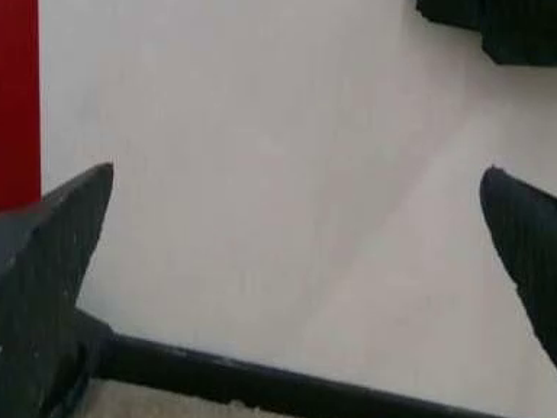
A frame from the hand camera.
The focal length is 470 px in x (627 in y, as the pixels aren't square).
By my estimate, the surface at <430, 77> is 20 in from the camera.
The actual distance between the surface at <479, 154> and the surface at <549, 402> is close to 11 in.
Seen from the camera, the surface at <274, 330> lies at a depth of 24 in.
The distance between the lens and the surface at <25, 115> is 26 in.
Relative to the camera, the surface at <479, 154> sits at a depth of 21 in.
